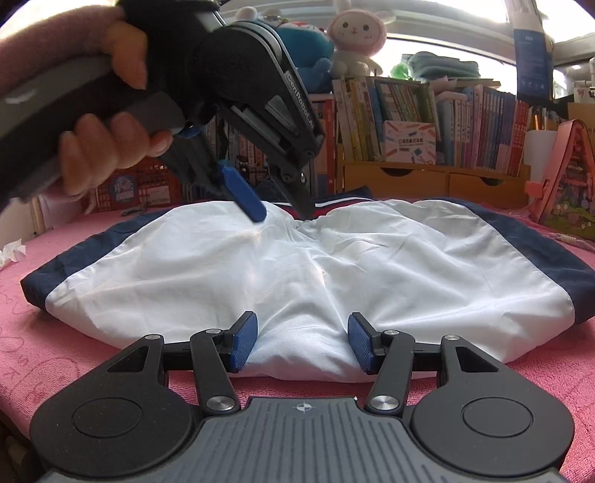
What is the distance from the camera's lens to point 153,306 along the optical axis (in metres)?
0.154

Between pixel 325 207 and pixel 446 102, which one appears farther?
pixel 446 102

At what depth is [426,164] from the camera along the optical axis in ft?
1.782

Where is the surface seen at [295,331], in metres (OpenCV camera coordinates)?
(-0.005, 0.040, 0.145)

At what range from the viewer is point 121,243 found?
225 mm

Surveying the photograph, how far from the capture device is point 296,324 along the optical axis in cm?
15.2

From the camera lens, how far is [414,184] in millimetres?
557

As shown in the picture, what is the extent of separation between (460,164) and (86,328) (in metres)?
0.700

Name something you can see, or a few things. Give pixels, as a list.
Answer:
- pink tabletop (55, 357)

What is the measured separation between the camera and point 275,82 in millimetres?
109

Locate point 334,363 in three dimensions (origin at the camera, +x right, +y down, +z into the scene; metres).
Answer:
(0.015, 0.051, 0.126)

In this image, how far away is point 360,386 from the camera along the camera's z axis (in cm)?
12.5

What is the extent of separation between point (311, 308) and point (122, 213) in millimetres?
568

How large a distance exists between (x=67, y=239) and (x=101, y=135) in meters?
0.478

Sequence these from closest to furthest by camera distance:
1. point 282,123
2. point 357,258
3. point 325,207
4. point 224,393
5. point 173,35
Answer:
point 224,393 → point 173,35 → point 282,123 → point 357,258 → point 325,207

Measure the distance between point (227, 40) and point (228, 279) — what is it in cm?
14.2

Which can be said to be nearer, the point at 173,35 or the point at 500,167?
the point at 173,35

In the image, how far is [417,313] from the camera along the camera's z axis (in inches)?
6.34
